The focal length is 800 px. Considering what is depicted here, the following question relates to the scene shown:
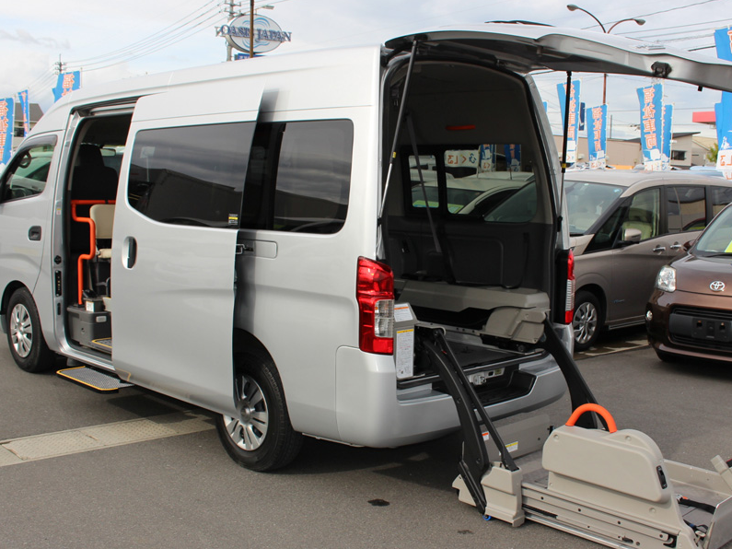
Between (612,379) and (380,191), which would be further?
(612,379)

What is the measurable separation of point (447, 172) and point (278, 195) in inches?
69.7

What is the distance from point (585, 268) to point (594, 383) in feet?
5.05

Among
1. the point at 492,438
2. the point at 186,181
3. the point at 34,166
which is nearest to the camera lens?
the point at 492,438

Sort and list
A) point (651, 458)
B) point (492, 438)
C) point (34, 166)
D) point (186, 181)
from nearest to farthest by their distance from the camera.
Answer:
point (651, 458)
point (492, 438)
point (186, 181)
point (34, 166)

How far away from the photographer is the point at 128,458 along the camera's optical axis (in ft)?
16.5

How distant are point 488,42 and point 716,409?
3.86 metres

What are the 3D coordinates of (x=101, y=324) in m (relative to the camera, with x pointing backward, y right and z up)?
(-6.25, -2.05, -0.39)

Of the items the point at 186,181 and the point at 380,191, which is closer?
the point at 380,191

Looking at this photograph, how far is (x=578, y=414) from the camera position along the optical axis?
13.7 feet

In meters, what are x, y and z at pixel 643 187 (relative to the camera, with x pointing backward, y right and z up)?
(-9.04, 3.18, 1.00)

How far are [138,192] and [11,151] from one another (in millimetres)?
17926

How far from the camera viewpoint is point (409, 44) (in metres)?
4.02

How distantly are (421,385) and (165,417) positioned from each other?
254cm

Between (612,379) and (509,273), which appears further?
(612,379)

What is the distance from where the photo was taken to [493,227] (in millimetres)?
5571

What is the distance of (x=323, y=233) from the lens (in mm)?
4121

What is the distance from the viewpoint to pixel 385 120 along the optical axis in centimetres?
413

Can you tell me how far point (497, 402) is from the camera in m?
4.52

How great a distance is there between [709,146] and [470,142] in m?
67.3

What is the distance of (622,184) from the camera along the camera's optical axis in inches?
353

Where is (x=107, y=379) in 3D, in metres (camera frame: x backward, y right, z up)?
(-5.80, -1.86, -0.76)

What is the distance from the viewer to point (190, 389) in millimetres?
4843
